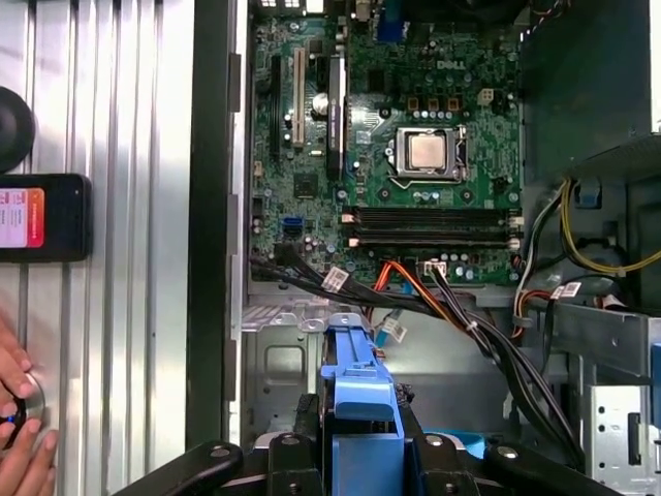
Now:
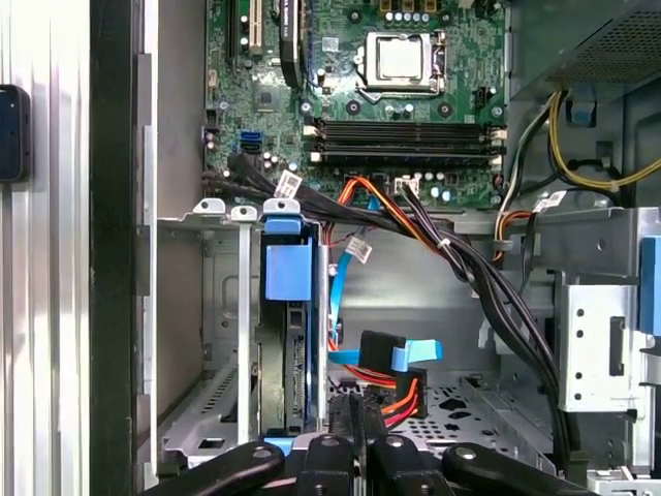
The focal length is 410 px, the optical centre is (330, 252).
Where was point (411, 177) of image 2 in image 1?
[439, 259]
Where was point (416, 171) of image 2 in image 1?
[442, 252]
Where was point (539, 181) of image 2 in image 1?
[552, 258]
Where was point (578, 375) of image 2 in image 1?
[602, 465]
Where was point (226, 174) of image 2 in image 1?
[271, 256]
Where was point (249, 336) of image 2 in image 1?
hidden
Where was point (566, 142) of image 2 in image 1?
[575, 222]
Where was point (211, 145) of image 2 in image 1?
[257, 230]
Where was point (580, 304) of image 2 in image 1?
[601, 402]
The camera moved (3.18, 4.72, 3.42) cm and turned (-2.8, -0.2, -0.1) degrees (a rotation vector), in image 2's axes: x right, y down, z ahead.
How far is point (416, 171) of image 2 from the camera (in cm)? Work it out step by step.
Match in image 1: (442, 252)
Lens distortion: small
Without the rotation = (442, 252) rotated by (2.8, 0.2, 0.1) degrees = (444, 232)
Parallax in y = 232 - 171 = 61 px
Pixels from centre = 232 - 252 = -20 px
Depth = (focal length * move down - pixels from centre * move ahead) / parallax = (410 * 4.72 - (-20) * 3.42) / 61 = (1935.2 - (-68.4)) / 61 = 2003.6 / 61 = 32.8 cm
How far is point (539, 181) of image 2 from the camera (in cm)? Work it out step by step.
Match in image 1: (552, 258)
Lens distortion: small
Without the rotation = (552, 258) rotated by (2.8, 0.2, 0.1) degrees = (554, 238)
Parallax in y = 238 - 181 = 57 px
Pixels from centre = 238 - 252 = -14 px
Depth = (focal length * move down - pixels from centre * move ahead) / parallax = (410 * 4.72 - (-14) * 3.42) / 57 = (1935.2 - (-47.88)) / 57 = 1983.08 / 57 = 34.8 cm
